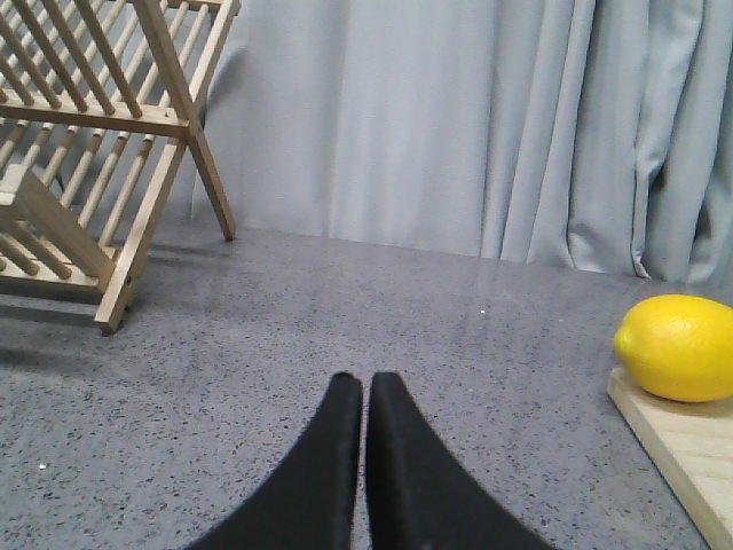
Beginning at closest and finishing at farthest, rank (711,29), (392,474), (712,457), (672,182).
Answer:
(392,474) → (712,457) → (711,29) → (672,182)

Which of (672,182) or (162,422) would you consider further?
(672,182)

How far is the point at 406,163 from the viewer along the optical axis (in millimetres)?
705

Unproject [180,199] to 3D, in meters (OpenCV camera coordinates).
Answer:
(-0.239, -0.066, 0.725)

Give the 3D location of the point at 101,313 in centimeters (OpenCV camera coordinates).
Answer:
(-18.4, 4.3, 39.4)

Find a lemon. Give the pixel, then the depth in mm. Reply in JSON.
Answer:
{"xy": [678, 348], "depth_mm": 327}

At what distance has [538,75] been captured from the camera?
0.650 metres

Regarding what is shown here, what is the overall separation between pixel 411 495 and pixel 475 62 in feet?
2.134

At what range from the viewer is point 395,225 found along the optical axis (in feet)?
2.383

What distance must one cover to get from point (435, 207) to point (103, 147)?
0.380 meters

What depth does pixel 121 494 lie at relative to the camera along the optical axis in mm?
254

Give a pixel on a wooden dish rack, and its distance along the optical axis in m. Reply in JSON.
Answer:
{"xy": [93, 148], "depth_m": 0.492}

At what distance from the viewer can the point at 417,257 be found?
0.683 m

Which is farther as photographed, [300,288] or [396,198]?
[396,198]

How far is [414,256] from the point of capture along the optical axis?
0.686 meters

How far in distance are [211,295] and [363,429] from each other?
0.329 m

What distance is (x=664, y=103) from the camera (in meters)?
0.632

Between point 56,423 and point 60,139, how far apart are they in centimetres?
29.8

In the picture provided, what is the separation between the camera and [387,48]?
2.257 feet
